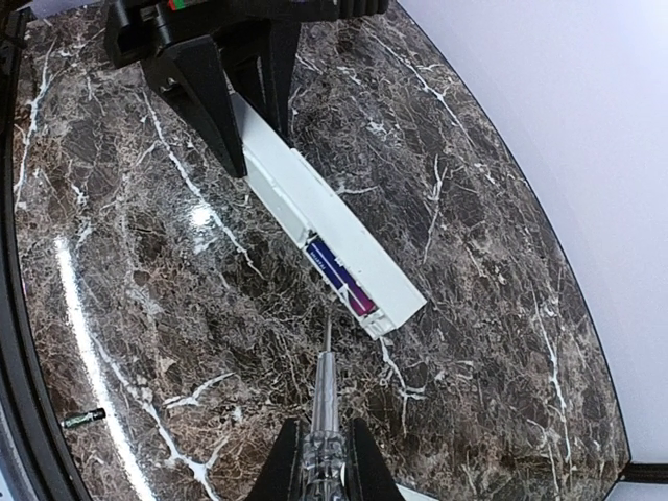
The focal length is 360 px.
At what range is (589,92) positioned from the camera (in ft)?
1.301

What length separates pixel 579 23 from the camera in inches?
14.21

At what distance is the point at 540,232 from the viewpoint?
496 mm

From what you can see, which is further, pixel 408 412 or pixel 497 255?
pixel 497 255

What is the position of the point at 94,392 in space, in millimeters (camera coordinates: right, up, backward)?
(-209, -129, -262)

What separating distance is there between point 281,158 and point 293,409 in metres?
0.240

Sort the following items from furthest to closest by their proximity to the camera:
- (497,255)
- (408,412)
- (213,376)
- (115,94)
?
(497,255), (115,94), (408,412), (213,376)

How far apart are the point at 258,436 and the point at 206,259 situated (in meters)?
0.176

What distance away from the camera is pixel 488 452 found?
0.350 m

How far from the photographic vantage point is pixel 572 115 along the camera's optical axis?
43.6 centimetres

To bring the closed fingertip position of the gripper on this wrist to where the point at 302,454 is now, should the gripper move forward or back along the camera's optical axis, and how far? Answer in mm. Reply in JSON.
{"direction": "back", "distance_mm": 21}

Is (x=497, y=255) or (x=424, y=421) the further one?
(x=497, y=255)

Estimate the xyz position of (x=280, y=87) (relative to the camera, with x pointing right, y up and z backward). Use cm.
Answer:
(-2.2, 8.3, -16.8)

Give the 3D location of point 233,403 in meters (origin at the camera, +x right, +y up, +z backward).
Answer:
(-0.083, -0.138, -0.299)

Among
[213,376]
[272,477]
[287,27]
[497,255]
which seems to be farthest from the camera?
[497,255]

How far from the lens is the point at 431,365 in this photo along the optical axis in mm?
367

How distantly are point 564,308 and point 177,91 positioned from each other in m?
0.563

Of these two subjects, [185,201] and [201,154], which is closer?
[185,201]

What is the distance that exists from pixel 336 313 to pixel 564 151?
44.9cm

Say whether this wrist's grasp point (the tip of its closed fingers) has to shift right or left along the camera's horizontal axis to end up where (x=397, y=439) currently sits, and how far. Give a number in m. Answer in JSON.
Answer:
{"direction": "right", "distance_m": 0.075}

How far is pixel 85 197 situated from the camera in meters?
0.317

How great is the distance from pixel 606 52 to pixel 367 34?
0.393 m

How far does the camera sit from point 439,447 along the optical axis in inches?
13.27

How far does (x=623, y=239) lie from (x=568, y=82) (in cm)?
25.6

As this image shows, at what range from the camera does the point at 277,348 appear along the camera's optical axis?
12.92 inches

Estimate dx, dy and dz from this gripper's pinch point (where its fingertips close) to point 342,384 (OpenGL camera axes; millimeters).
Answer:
(18, -78, -240)

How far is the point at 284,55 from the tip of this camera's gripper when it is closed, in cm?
16.4
